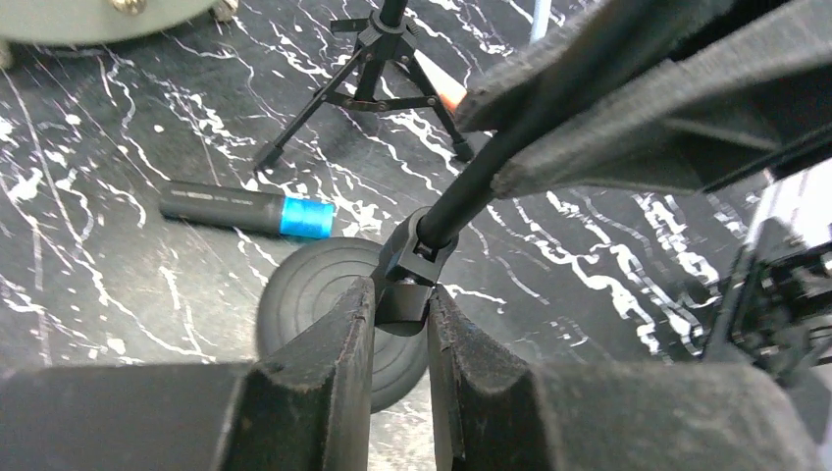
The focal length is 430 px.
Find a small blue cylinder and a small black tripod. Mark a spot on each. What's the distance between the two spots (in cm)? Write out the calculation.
Small blue cylinder: pixel (307, 216), depth ≈ 27.6 cm
Small black tripod: pixel (386, 43), depth ≈ 27.6 cm
Gap in the image plane ≈ 12.4 cm
Depth gap = 27.6 − 27.6 = 0.0 cm
Total distance = √(gap in the image plane² + depth gap²) = √(12.4² + 0.0²) = 12.4 cm
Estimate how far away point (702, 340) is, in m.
0.369
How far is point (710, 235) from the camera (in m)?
0.436
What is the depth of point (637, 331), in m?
0.348
